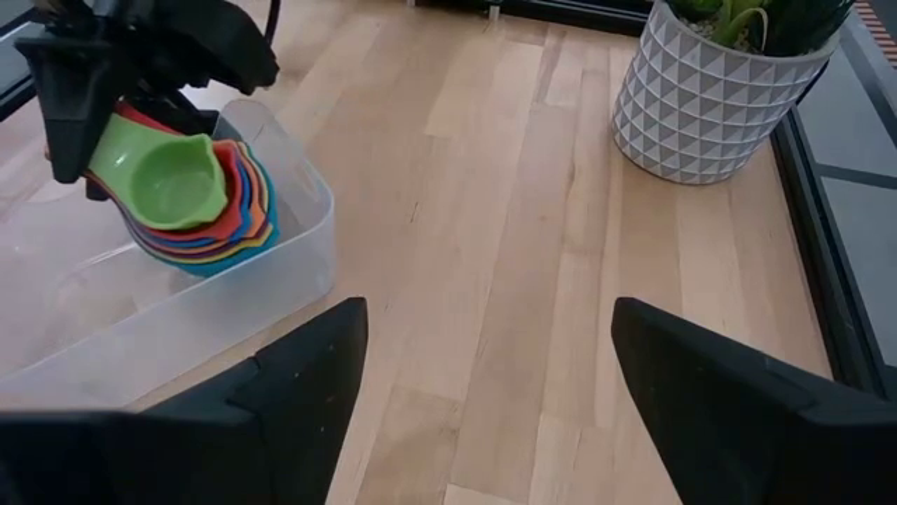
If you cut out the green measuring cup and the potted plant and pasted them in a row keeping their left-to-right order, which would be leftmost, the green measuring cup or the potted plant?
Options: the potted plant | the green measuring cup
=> the green measuring cup
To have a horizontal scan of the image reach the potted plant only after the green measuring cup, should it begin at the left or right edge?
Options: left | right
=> left
